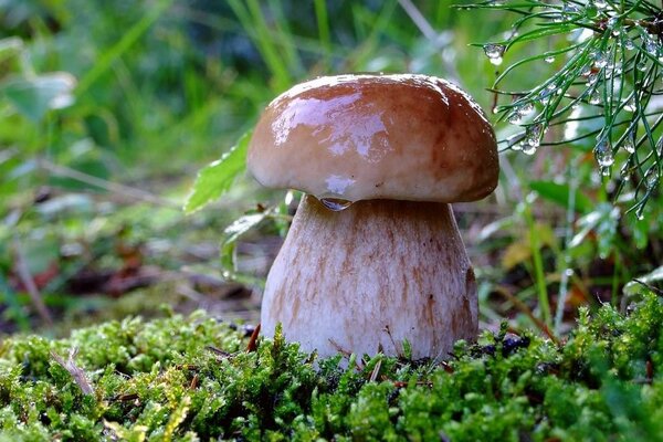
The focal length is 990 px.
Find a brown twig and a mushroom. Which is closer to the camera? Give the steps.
Brown twig: pixel (30, 284), depth: about 45.3 cm
Mushroom: pixel (374, 211), depth: about 29.3 cm
Comparison: 29.3 < 45.3
Closer: mushroom
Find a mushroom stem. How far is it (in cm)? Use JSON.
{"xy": [374, 280], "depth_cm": 28.8}
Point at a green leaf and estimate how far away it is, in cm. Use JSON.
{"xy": [218, 176], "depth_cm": 33.2}
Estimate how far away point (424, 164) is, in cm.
26.6
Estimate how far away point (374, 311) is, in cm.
28.6
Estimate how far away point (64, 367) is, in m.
0.27
